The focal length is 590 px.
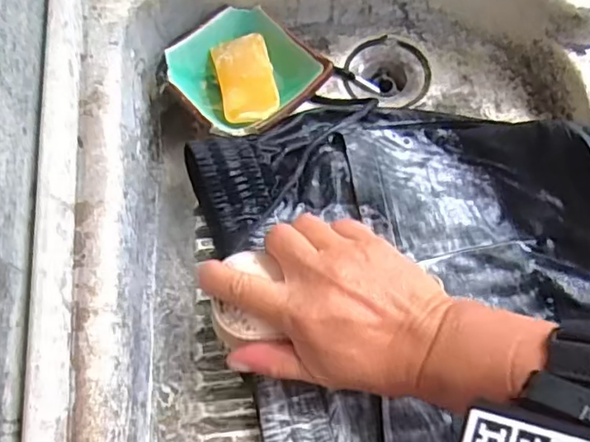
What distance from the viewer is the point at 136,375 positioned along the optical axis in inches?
13.96

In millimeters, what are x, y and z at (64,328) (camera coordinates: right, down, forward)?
(-127, 60, 325)

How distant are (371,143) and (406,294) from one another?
132 millimetres

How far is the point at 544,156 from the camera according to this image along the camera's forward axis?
0.387m

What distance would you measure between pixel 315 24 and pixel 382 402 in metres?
0.296

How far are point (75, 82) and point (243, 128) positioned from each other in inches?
4.51

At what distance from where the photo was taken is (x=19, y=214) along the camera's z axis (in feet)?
1.106

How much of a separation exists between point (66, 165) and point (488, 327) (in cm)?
25.8

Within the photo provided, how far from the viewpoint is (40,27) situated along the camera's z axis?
1.282 feet

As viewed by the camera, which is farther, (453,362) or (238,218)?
(238,218)

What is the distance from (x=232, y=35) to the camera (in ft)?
1.479

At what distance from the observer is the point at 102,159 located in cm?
37.4

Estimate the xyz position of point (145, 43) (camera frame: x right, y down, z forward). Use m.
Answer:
(-0.112, -0.133, 0.442)

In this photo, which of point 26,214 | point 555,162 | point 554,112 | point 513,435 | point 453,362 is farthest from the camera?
point 554,112

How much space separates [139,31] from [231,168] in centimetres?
13.1

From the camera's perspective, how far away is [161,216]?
0.421m

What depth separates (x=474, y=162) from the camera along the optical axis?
40.8cm

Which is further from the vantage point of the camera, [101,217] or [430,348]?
[101,217]

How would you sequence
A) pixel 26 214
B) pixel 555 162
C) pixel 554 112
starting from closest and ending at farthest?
pixel 26 214 < pixel 555 162 < pixel 554 112

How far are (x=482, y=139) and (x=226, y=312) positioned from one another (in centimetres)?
21.3

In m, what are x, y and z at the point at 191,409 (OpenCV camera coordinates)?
(-0.062, 0.113, 0.355)

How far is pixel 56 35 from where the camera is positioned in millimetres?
382
